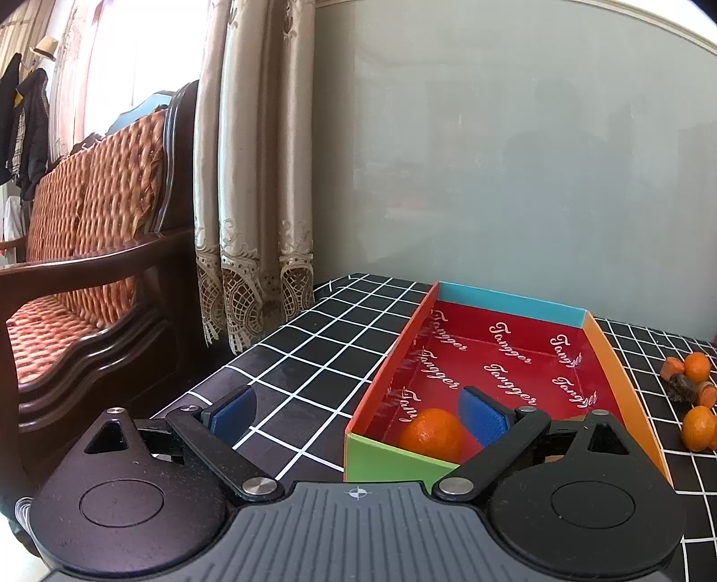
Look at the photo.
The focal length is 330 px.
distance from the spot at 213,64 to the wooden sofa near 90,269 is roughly 38.2 cm
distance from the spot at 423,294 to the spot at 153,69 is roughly 119.0 cm
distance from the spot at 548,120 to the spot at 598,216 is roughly 16.7 cm
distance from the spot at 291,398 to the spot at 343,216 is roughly 41.9 cm
